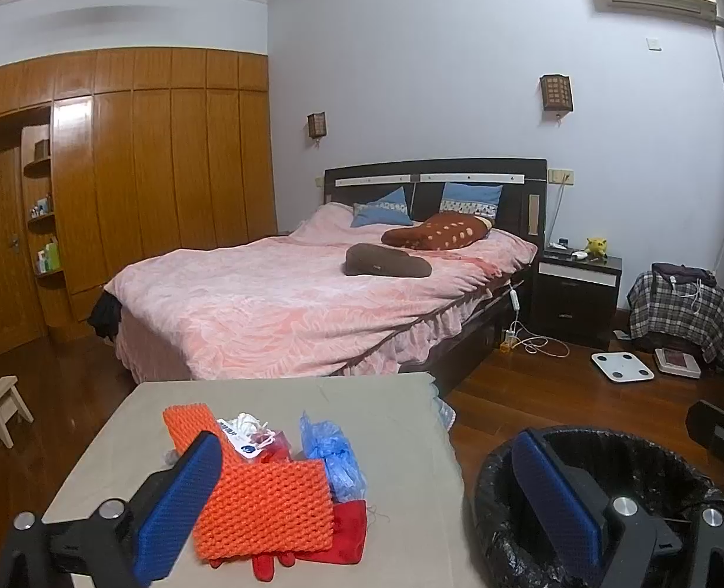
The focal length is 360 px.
Operator: Note to self: check how much farther the point at (x=327, y=151) is from the camera than the point at (x=401, y=124). In feet, please.
Robot: about 1.8 feet
Operator: Depth reading at the point at (x=135, y=257), in feet?
Robot: about 8.8 feet
Operator: Could you figure out which of the point at (x=94, y=420) and the point at (x=554, y=206) is farther away?
Robot: the point at (x=554, y=206)
Operator: I want the one farther from the camera, the point at (x=77, y=370) or the point at (x=359, y=537).
Robot: the point at (x=77, y=370)
Operator: Give an estimate of the distance between the point at (x=327, y=151) and the point at (x=77, y=370). In feet, please.
Robot: about 8.8 feet
